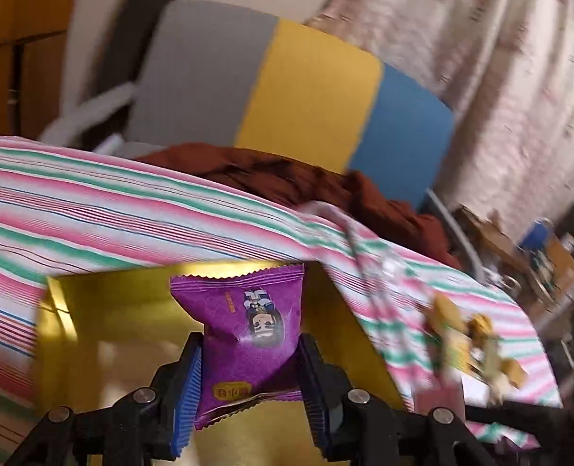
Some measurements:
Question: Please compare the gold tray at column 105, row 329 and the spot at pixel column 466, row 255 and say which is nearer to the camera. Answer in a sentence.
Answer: In the depth comparison of the gold tray at column 105, row 329 and the spot at pixel column 466, row 255, the closer one is the gold tray at column 105, row 329.

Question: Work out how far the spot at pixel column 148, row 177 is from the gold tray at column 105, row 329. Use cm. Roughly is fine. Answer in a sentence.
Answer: The distance separating the spot at pixel column 148, row 177 and the gold tray at column 105, row 329 is roughly 26 centimetres.

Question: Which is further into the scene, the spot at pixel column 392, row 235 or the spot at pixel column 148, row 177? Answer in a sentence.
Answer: Between the spot at pixel column 392, row 235 and the spot at pixel column 148, row 177, the more distant from the lens is the spot at pixel column 392, row 235.

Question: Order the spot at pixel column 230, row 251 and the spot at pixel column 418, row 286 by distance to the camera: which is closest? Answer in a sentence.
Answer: Between the spot at pixel column 230, row 251 and the spot at pixel column 418, row 286, the one more in the foreground is the spot at pixel column 230, row 251.

